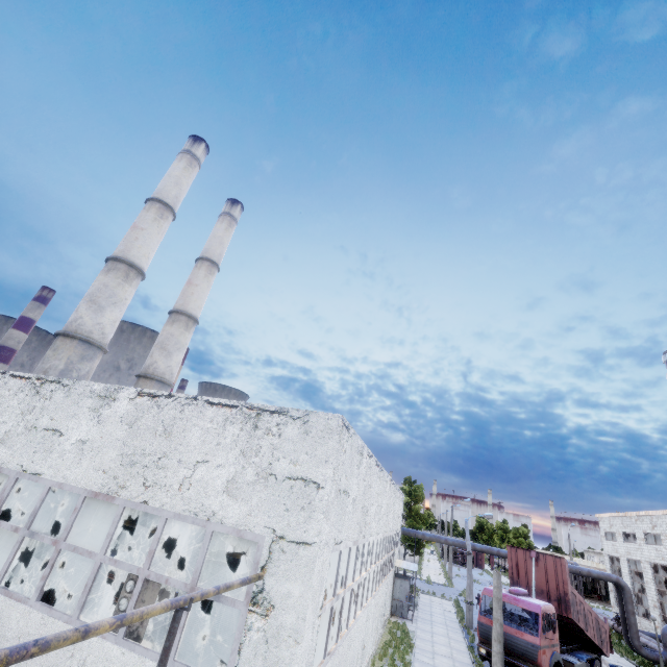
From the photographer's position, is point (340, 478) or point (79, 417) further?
point (79, 417)

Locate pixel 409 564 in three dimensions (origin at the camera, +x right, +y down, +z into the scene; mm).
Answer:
(5604, 17121, 24734)

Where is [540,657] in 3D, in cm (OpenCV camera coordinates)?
(905, 1416, 1459)

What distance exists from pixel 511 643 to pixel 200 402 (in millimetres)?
18313

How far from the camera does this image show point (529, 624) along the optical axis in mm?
15844

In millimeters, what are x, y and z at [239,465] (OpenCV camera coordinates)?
(-2278, 3184, 8055)

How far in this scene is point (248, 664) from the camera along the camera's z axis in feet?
20.3

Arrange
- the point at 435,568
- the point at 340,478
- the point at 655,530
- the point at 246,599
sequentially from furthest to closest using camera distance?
the point at 435,568 → the point at 655,530 → the point at 340,478 → the point at 246,599

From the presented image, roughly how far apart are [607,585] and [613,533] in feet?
107

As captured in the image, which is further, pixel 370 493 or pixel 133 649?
pixel 370 493

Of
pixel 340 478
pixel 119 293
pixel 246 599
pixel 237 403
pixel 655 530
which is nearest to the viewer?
pixel 246 599

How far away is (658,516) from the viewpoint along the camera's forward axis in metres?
32.3

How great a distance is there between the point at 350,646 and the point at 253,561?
21.5ft

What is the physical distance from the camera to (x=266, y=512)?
7.39 metres

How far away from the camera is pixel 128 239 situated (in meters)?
24.6

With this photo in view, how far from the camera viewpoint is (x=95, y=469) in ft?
29.3

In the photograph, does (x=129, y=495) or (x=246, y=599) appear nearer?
(x=246, y=599)

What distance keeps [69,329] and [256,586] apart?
21.4 meters

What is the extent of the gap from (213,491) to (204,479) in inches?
14.8

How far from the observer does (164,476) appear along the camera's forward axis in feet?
27.5

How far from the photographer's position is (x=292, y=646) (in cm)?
616

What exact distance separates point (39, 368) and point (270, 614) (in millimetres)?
21307

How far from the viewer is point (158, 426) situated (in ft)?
29.9
